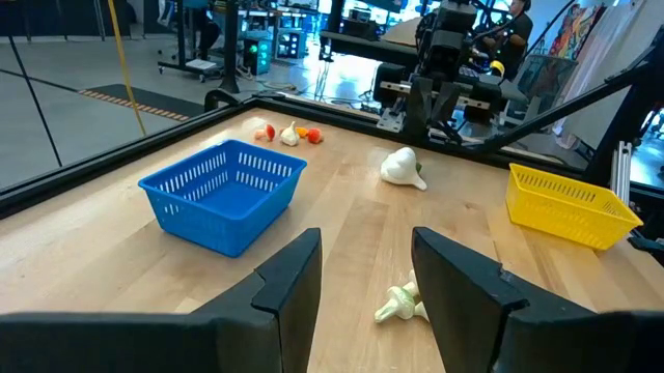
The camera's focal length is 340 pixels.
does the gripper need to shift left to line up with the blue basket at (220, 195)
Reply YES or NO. YES.
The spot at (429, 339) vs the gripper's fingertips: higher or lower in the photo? Lower.
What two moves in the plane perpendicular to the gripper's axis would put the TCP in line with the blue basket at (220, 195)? Left: 6.0 inches, down: 3.6 inches.
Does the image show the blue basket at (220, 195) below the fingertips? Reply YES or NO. NO.
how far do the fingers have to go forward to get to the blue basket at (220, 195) Approx. 11.4 inches.
